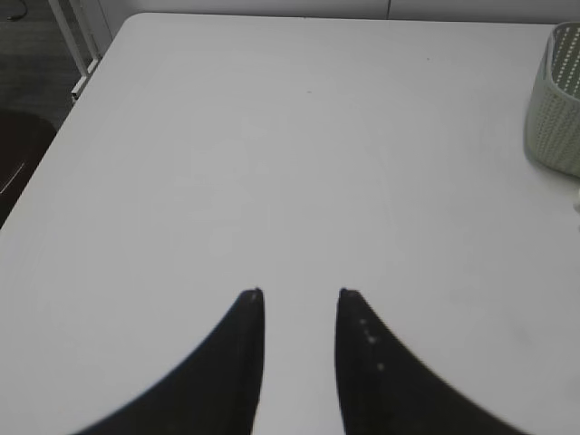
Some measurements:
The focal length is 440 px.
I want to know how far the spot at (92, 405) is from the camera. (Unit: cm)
Around 31.6 cm.
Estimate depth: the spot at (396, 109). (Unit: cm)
Around 49.5 cm.
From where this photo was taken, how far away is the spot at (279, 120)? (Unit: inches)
Around 19.3 in.
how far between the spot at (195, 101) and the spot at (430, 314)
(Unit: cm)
Around 34.5 cm.
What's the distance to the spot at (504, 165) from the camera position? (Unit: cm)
Around 43.8 cm.
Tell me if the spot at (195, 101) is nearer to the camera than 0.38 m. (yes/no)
No.
